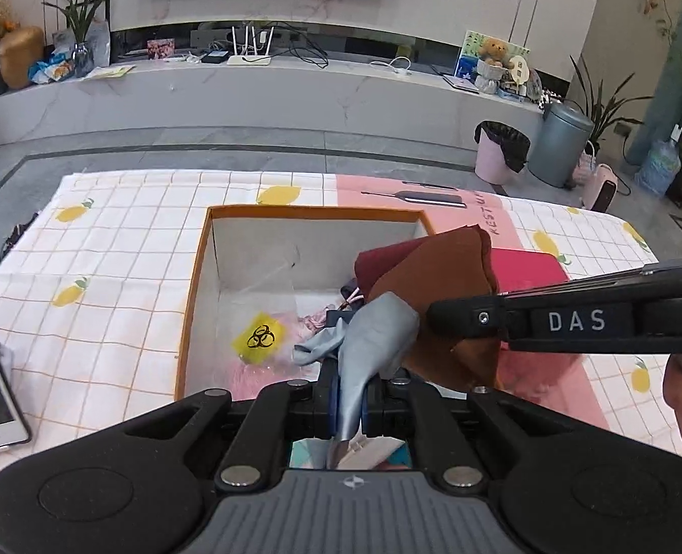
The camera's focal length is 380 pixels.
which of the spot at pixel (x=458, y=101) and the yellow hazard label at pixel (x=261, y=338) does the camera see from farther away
spot at pixel (x=458, y=101)
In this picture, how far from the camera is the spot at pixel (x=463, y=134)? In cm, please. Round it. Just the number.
168
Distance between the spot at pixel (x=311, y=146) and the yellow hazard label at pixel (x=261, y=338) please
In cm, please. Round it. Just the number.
135
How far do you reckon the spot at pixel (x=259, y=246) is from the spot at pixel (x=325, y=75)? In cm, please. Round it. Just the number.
139
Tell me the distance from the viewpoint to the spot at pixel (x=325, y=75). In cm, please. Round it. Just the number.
147
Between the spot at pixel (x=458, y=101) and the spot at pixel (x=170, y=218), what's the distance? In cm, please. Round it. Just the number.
152
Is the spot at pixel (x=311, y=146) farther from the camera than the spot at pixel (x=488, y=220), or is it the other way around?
spot at pixel (x=311, y=146)
